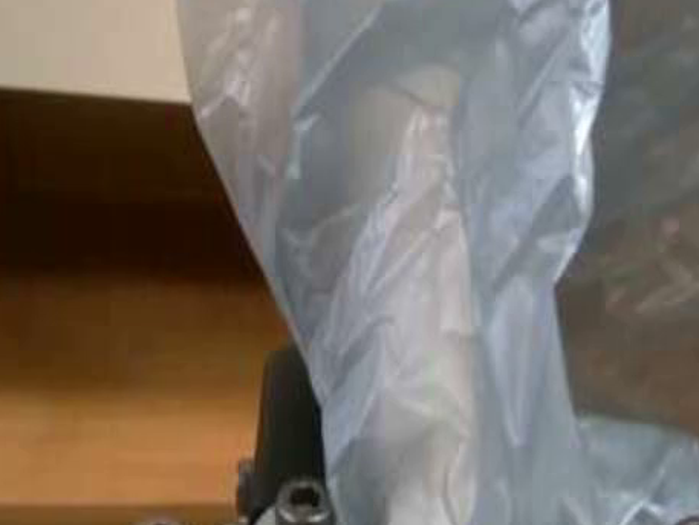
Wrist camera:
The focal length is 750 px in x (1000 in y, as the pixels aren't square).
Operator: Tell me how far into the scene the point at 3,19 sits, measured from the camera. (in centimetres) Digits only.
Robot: 32.4
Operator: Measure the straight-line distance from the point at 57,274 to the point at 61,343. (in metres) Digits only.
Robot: 0.069
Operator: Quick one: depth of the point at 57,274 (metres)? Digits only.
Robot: 0.598
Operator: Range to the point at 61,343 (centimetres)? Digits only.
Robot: 54.5
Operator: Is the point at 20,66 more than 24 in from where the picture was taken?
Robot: No
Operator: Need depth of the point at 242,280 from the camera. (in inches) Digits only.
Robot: 25.3
